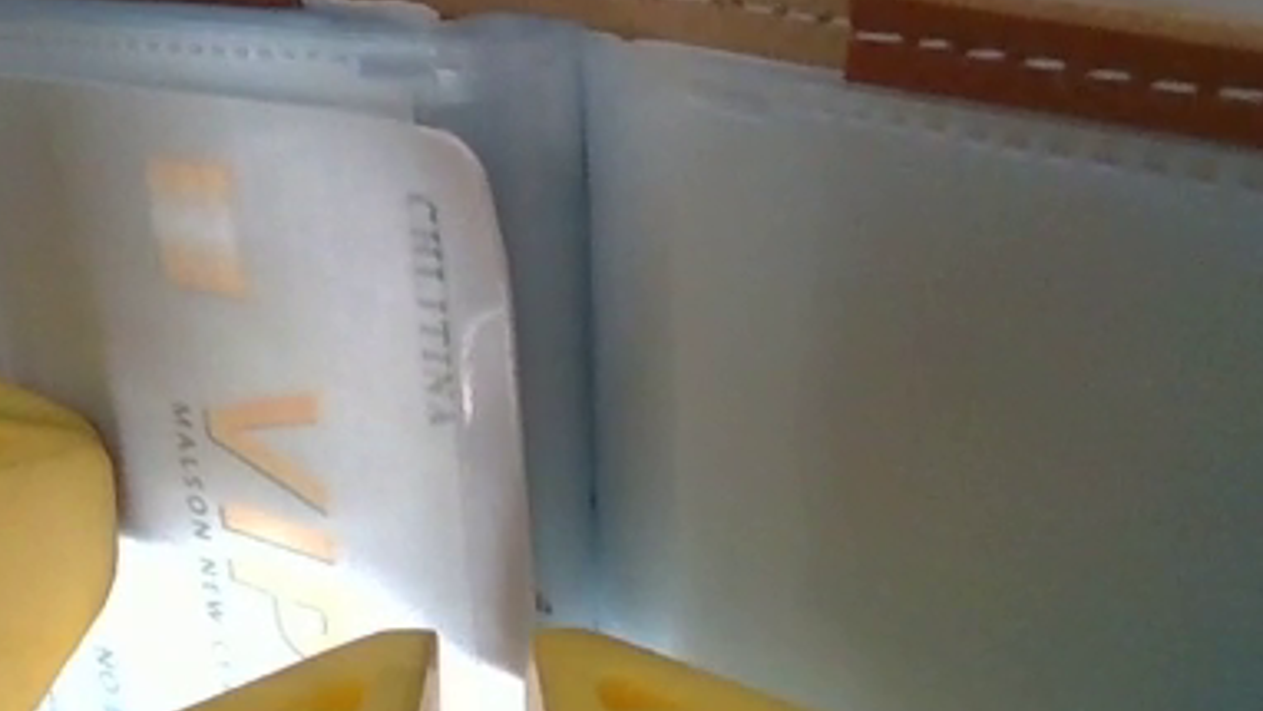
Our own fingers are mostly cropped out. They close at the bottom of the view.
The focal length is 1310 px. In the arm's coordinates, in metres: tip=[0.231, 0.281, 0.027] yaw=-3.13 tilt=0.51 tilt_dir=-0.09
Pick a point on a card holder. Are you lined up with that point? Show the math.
Card holder: at (1172, 71)
Going straight down, the gripper lands at: (535, 623)
Gap right in the image ≈ 0.035 m
Gap up in the image ≈ 0.047 m
Image right, in the arm's axes = (cos(yaw), sin(yaw)) = (cos(-3.13), sin(-3.13)) = (-1.000, -0.012)
Image up, in the arm's axes = (-sin(yaw), cos(yaw)) = (0.012, -1.000)
Move = gap right * image right + gap up * image up = 0.035 * (-1.000, -0.012) + 0.047 * (0.012, -1.000) = (-0.034, -0.047) m
New position = tip + move = (0.231, 0.281) + (-0.034, -0.047) = (0.197, 0.234) m
Length of the move = sqrt((-0.034)^2 + (-0.047)^2) = 0.058 m
Lined up (within 0.02 m)? 0.058 >= 0.02, so no
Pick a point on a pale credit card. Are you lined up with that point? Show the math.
Pale credit card: at (295, 385)
Going straight down, the gripper lands at: (535, 623)
Gap right in the image ≈ -0.021 m
Gap up in the image ≈ 0.015 m
Image right, in the arm's axes = (cos(yaw), sin(yaw)) = (cos(-3.13), sin(-3.13)) = (-1.000, -0.012)
Image up, in the arm's axes = (-sin(yaw), cos(yaw)) = (0.012, -1.000)
Move = gap right * image right + gap up * image up = -0.021 * (-1.000, -0.012) + 0.015 * (0.012, -1.000) = (0.021, -0.015) m
New position = tip + move = (0.231, 0.281) + (0.021, -0.015) = (0.252, 0.266) m
Length of the move = sqrt(0.021^2 + (-0.015)^2) = 0.026 m
Lined up (within 0.02 m)? 0.026 >= 0.02, so no
